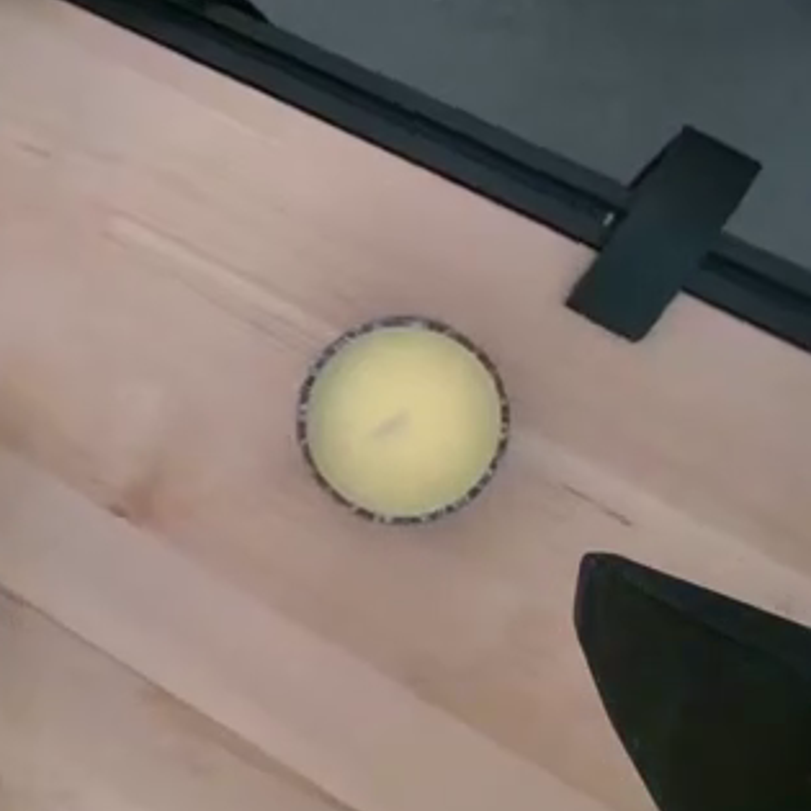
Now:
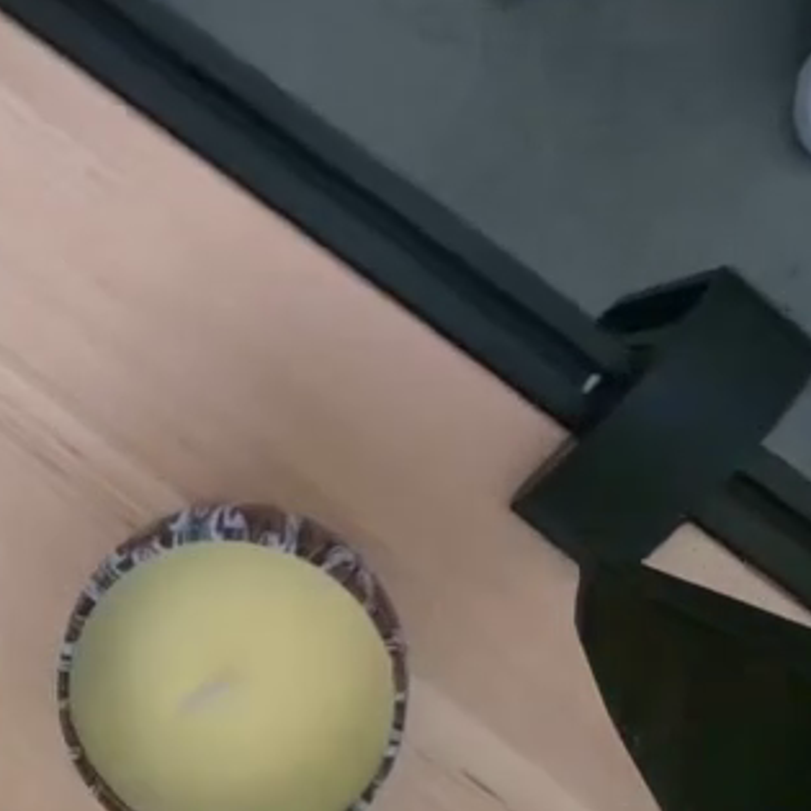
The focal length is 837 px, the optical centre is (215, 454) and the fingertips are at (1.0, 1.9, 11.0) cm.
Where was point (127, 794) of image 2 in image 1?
[347, 490]
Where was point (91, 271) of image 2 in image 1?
[271, 204]
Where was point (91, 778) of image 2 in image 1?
[324, 484]
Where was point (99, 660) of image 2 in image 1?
[322, 412]
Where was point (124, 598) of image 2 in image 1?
[333, 373]
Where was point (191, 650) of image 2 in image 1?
[376, 401]
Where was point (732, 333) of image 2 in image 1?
[692, 165]
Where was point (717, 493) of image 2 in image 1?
[697, 268]
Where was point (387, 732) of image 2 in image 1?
[499, 428]
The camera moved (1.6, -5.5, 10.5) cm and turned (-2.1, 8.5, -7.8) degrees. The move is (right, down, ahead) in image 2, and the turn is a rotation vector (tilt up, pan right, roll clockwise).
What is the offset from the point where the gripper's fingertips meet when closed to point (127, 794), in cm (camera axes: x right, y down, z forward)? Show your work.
Match in image 1: (347, 490)
Lens distortion: small
Corrected for the turn = (347, 490) rotated by (2.1, -8.5, 7.8) degrees = (218, 468)
Disparity in y = 468 - 794 = -326 px
Pixels from centre = 468 - 454 = 14 px
Depth = (focal length × move down - pixels from centre × move ahead) / disparity = (837 × (-5.5) - 14 × 10.5) / (-326) = (-4603.5 - 147) / (-326) = -4750.5 / (-326) = 14.6 cm
Right of the camera = (x - centre x) × depth / focal length = (127 - 215) × 14.6 / 837 = -1.5 cm
Down from the camera = (y - centre y) × depth / focal length = (794 - 454) × 14.6 / 837 = 5.9 cm
From the fingertips = (right, down, depth) - fingertips = (-1.5, 5.9, 14.6) - (1.0, 1.9, 11.0) = (-2.5, 4.0, 3.6) cm
Would the fingertips close on that exact spot? no
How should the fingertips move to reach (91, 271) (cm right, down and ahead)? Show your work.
Match in image 1: (271, 204)
Lens distortion: small
Corrected for the turn = (271, 204) rotated by (2.1, -8.5, 7.8) degrees = (183, 172)
Disparity in y = 172 - 271 = -99 px
Pixels from centre = 172 - 454 = -282 px
Depth = (focal length × move down - pixels from centre × move ahead) / disparity = (837 × (-5.5) - (-282) × 10.5) / (-99) = (-4603.5 - (-2961)) / (-99) = -1642.5 / (-99) = 16.6 cm
Right of the camera = (x - centre x) × depth / focal length = (91 - 215) × 16.6 / 837 = -2.5 cm
Down from the camera = (y - centre y) × depth / focal length = (271 - 454) × 16.6 / 837 = -3.6 cm
From the fingertips = (right, down, depth) - fingertips = (-2.5, -3.6, 16.6) - (1.0, 1.9, 11.0) = (-3.5, -5.5, 5.6) cm
Would the fingertips close on that exact spot? no
